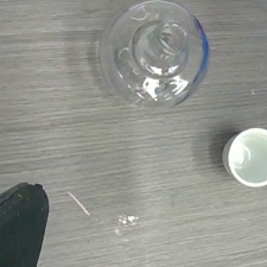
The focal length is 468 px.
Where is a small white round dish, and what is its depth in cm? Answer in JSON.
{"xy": [253, 157], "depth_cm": 37.1}
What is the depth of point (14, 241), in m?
0.122
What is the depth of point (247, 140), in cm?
36.4
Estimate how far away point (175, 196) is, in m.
0.378
